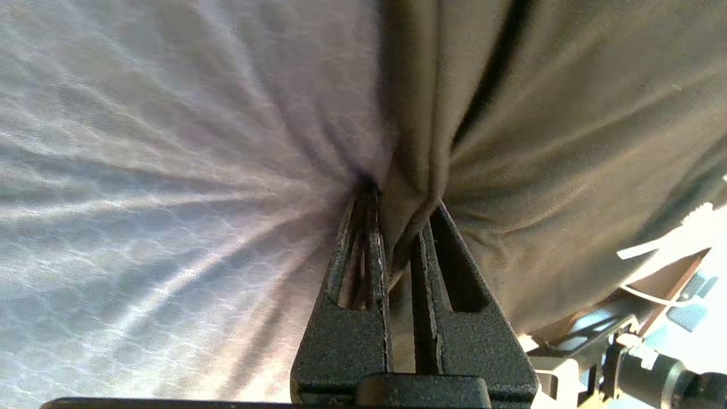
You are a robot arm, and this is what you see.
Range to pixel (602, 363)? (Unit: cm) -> Looks like 53cm.
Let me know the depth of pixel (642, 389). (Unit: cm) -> That's 50cm.
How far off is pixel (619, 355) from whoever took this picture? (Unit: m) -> It's about 0.52m away.
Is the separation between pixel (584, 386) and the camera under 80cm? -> yes
